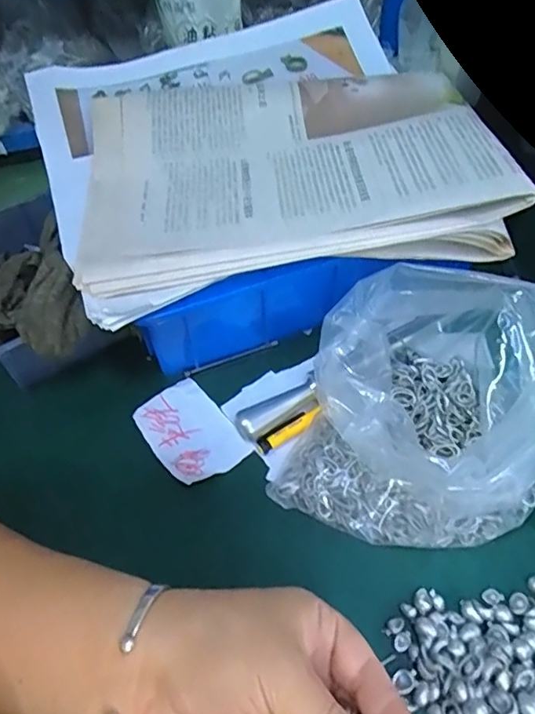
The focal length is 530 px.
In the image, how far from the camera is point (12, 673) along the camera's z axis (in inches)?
9.13

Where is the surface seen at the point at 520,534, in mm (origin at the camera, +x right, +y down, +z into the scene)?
(153, 107, 325)

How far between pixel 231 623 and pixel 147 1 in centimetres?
159.0

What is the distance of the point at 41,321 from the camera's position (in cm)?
34.5

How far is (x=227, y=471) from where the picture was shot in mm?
354

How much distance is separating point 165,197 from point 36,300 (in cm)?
10.7

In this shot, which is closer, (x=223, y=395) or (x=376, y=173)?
(x=376, y=173)

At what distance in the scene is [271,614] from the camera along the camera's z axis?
237mm

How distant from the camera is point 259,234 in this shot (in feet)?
1.08

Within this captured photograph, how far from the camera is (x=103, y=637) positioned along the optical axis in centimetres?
23.0

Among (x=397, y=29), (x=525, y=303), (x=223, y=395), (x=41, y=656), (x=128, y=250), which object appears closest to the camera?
(x=41, y=656)

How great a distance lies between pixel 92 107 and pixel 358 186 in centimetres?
22.2

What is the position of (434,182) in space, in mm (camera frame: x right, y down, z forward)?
(105, -110, 329)

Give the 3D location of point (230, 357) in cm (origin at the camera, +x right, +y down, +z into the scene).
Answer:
(-2.8, 0.0, 40.2)

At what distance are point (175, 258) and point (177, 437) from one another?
4.81 inches

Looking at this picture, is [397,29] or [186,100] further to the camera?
[397,29]

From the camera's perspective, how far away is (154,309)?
1.037ft

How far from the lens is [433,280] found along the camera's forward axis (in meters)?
0.33

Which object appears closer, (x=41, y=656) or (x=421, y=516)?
(x=41, y=656)

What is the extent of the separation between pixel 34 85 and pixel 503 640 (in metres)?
0.48

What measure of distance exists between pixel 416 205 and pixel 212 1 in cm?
117.0

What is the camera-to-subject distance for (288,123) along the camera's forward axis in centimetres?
39.0

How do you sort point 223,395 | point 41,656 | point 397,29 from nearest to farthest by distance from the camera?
point 41,656 → point 223,395 → point 397,29
